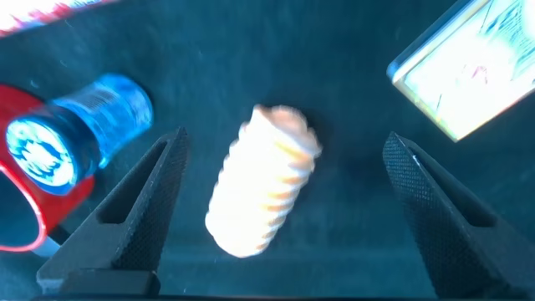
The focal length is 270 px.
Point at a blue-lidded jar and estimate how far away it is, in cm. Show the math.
Location: (65, 138)
Edge pixels: (60, 98), (106, 164)
Size in pixels = sqrt((106 - 60)**2 + (164 - 98)**2) = 80 px
Actual size ~ 4.7 cm
Distance = focal length * actual size / size in pixels = 270 * 4.7 / 80 = 15.9 cm
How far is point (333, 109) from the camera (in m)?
0.187
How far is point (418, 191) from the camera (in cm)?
9.8
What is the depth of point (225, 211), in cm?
21.4
